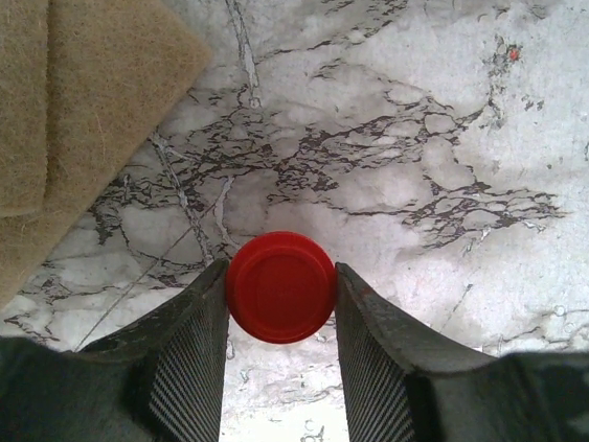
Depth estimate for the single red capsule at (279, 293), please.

Roughly 12.9 centimeters.

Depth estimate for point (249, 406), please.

Roughly 17.4 centimeters.

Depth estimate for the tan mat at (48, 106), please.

Roughly 14.5 centimeters.

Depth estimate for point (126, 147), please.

Roughly 15.4 centimeters.

